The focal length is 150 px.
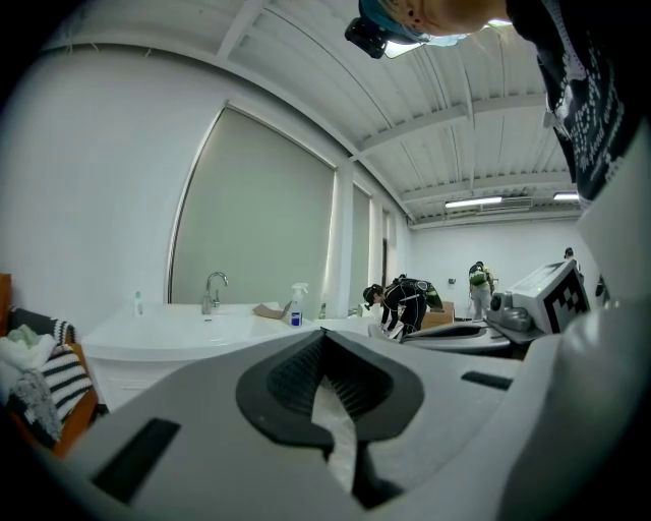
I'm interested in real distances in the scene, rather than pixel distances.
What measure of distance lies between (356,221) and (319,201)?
80.9 centimetres

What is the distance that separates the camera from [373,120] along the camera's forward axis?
4.877 ft

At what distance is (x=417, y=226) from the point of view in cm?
371.1

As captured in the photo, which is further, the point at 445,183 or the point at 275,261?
the point at 445,183

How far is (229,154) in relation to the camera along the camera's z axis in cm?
103.9

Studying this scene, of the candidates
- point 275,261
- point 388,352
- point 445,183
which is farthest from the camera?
point 445,183

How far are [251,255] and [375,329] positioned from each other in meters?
1.07

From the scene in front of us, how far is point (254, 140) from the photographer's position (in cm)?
119.6

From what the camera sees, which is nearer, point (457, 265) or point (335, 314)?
point (335, 314)

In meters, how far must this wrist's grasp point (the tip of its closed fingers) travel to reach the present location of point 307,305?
1.60

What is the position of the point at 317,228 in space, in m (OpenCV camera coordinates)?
(-0.066, -0.329, 1.772)

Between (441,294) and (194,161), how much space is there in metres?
4.80

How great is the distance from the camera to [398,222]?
10.747ft

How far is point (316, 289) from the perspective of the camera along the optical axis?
1730 millimetres

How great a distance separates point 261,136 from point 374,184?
201.3 centimetres

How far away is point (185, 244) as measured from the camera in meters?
0.84

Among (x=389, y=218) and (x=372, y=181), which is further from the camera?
(x=389, y=218)

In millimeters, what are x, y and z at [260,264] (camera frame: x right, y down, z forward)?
(-538, 66, 1260)

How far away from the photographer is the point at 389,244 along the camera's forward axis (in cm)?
314.2

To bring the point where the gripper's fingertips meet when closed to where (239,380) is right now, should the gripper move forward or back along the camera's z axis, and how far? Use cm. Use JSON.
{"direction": "back", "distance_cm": 6.6}

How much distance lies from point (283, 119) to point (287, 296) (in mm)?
1830

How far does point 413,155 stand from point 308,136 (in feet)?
5.43

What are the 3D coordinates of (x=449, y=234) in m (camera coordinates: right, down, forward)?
(3.158, -0.550, 3.197)

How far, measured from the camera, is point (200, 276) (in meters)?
0.91

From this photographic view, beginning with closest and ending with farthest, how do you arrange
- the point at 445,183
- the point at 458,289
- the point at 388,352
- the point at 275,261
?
1. the point at 388,352
2. the point at 275,261
3. the point at 445,183
4. the point at 458,289

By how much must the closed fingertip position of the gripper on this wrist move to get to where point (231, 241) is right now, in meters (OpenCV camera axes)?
(-0.724, -0.168, 0.973)

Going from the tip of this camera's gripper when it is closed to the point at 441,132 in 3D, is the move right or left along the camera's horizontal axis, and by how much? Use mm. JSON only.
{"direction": "right", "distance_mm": 1550}
